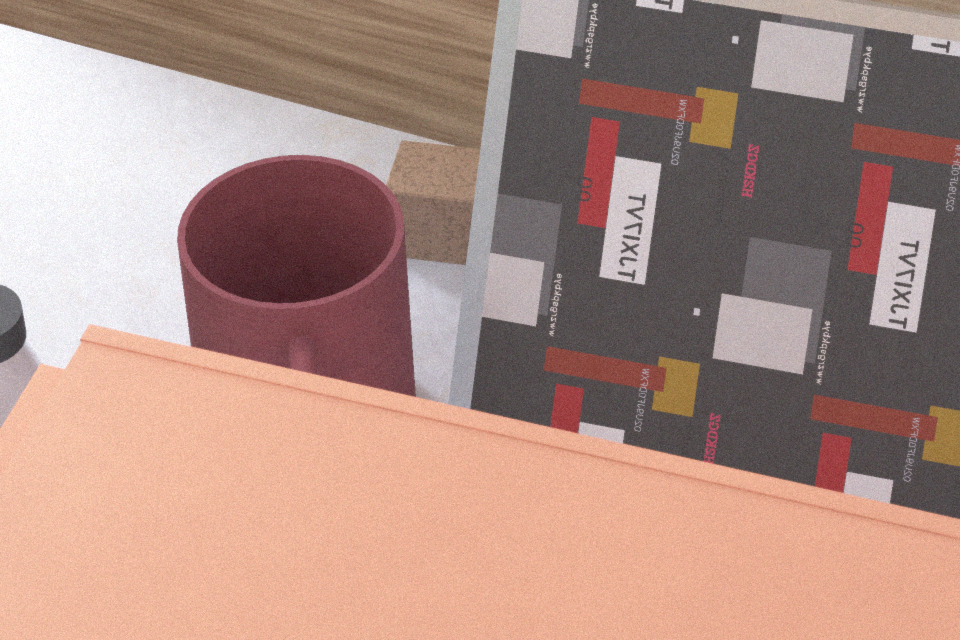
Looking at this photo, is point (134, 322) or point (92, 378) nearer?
point (92, 378)

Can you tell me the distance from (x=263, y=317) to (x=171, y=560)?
1.341 ft

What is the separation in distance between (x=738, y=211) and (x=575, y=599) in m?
0.451

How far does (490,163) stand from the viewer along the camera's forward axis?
1.299 m

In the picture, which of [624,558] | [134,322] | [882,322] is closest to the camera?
[624,558]

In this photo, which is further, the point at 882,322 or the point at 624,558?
the point at 882,322

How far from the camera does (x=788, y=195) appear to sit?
4.169 feet

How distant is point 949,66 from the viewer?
4.089 ft

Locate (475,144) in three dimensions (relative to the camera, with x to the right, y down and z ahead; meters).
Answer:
(-0.002, -0.079, 1.527)

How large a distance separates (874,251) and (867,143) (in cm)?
4.0

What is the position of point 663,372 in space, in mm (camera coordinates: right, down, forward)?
(70, 20, 1295)

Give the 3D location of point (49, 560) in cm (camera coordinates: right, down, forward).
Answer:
(-10.9, 6.1, 86.1)

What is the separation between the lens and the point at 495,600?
84.6 centimetres

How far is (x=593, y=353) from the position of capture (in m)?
1.301

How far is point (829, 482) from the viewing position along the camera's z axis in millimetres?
1287

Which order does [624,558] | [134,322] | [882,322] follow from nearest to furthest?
[624,558]
[882,322]
[134,322]

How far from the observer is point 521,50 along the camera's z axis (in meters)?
1.287

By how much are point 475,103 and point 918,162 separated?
1.000ft

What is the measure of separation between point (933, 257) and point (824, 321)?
0.157ft

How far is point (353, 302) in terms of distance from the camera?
1268 millimetres

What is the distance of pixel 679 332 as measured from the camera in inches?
50.83

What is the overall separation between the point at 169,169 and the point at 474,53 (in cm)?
14.3

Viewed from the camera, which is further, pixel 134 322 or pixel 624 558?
pixel 134 322
